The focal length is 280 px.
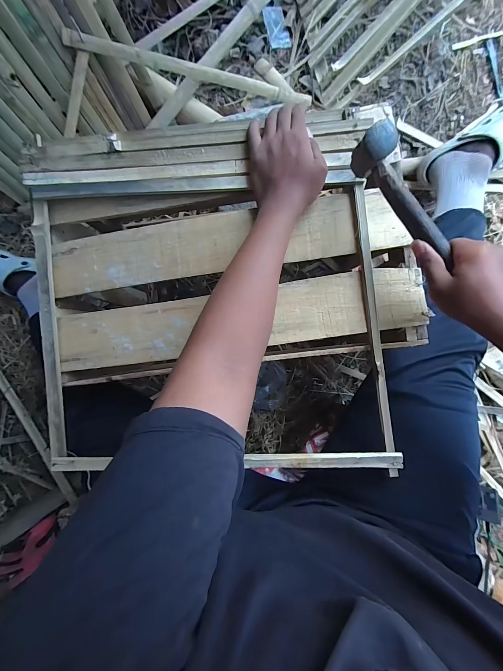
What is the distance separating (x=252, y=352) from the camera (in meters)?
0.300

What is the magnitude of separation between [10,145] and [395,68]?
96.8 centimetres

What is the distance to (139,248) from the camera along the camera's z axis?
0.453 meters

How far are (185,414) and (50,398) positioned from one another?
13.34 inches

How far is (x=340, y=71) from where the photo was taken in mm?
642

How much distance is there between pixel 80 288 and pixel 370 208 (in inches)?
18.61

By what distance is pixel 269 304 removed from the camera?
337 mm

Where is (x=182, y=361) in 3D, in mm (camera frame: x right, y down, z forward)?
(-67, 25, 274)

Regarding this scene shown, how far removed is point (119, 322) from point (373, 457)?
429 millimetres

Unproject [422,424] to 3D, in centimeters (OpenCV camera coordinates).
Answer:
(27.4, 14.2, 45.1)

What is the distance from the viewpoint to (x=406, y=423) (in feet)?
1.485

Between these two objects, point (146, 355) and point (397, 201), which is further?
point (146, 355)

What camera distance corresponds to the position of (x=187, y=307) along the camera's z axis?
0.453 meters

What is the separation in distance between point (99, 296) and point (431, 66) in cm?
98.7

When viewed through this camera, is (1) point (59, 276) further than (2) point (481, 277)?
Yes

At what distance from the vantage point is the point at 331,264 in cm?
74.3

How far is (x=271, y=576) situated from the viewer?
0.785 feet

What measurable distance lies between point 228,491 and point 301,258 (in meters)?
0.330

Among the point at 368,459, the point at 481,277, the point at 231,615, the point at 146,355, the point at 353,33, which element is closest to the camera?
the point at 231,615

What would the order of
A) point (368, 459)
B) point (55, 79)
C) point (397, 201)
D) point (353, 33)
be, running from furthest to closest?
point (353, 33), point (55, 79), point (368, 459), point (397, 201)

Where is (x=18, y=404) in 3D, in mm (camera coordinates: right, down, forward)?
(-643, 189, 775)

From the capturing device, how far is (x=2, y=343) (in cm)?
78.8

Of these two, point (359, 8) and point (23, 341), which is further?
point (23, 341)
